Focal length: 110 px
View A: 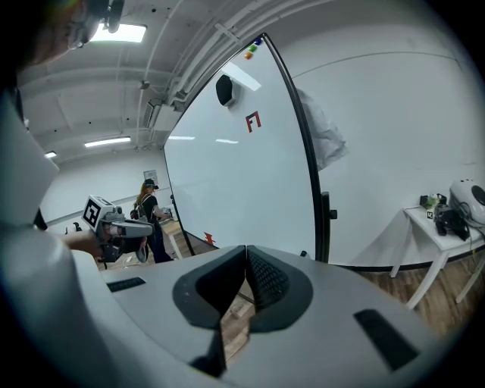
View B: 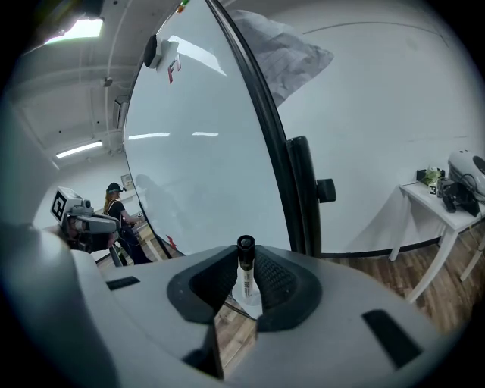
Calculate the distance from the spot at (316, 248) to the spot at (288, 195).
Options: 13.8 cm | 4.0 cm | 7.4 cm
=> 7.4 cm
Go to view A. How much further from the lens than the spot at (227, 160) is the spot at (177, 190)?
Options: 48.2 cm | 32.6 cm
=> 48.2 cm
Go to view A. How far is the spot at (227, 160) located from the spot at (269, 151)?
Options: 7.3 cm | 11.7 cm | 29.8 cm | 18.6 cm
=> 18.6 cm
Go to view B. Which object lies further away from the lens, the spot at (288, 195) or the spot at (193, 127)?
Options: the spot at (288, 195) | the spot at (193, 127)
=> the spot at (193, 127)
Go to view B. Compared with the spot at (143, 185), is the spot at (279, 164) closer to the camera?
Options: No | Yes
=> Yes
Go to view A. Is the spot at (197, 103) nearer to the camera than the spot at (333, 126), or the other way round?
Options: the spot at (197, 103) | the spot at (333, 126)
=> the spot at (333, 126)
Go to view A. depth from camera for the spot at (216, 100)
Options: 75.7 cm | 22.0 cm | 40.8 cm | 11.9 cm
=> 40.8 cm
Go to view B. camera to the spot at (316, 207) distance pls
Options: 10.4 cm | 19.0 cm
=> 10.4 cm
